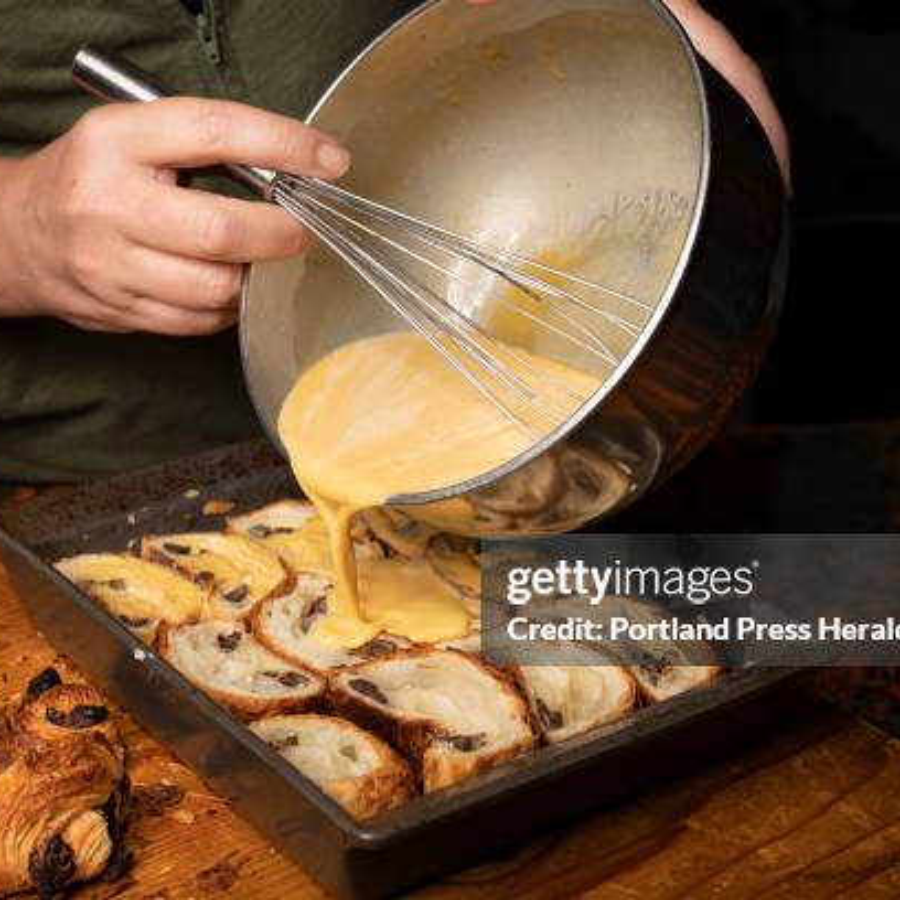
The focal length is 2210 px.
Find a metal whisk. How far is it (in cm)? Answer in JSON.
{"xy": [418, 265], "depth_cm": 94.7}
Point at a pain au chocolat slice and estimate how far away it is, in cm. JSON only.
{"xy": [437, 711], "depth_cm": 86.9}
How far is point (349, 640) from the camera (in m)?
0.933
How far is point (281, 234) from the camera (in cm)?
86.8
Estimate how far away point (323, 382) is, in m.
0.928
